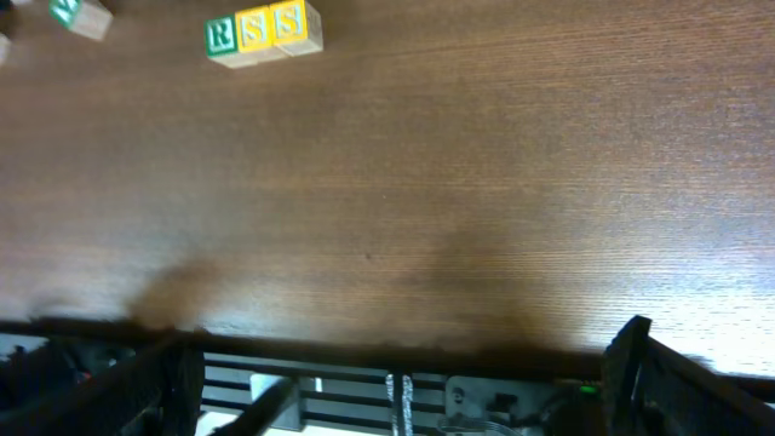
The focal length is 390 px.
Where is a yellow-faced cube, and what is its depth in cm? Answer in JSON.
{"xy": [286, 19], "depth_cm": 30.2}
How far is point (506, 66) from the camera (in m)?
0.293
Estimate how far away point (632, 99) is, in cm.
27.4
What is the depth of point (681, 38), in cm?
26.3
